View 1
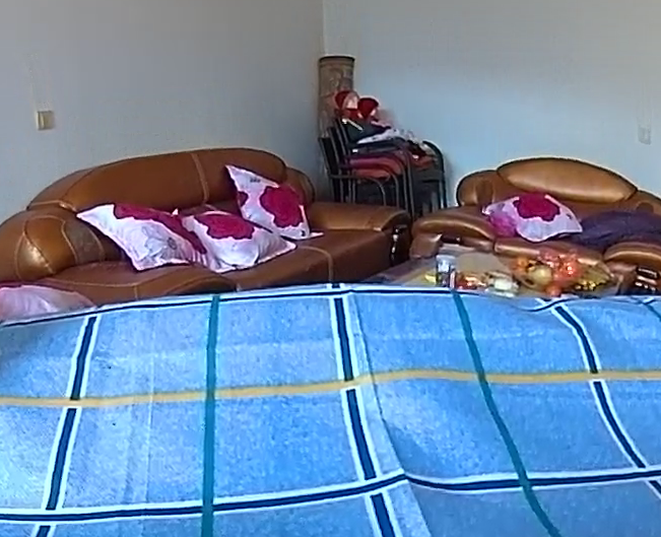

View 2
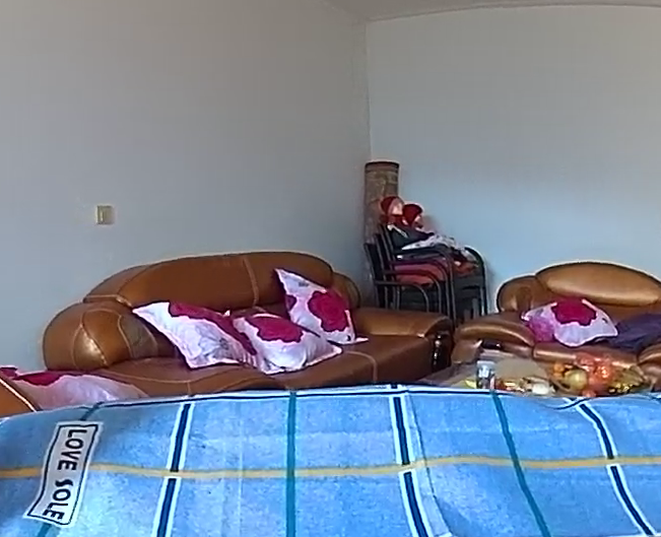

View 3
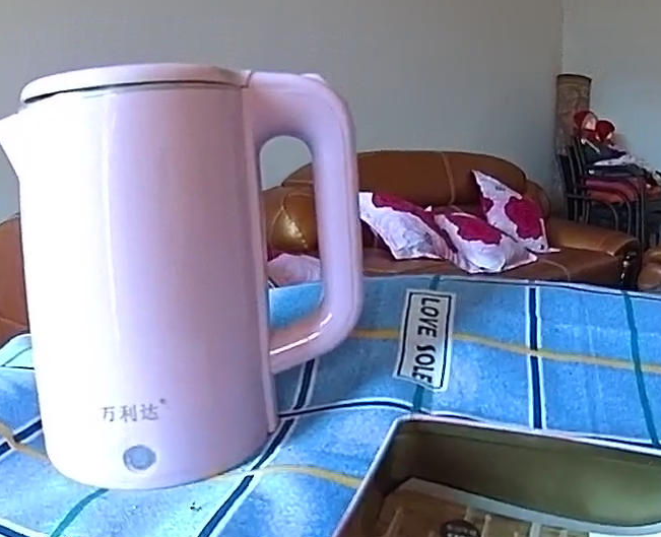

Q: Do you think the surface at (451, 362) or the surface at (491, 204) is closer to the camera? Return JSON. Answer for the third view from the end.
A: {"estimate": "surface at (451, 362)"}
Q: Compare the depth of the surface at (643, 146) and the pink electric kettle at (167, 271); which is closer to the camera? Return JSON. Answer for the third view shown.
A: {"estimate": "pink electric kettle at (167, 271)"}
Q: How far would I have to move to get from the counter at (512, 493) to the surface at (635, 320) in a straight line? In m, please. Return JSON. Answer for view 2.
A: {"estimate_m": 3.38}
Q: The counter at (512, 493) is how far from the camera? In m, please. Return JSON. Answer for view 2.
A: {"estimate_m": 0.37}
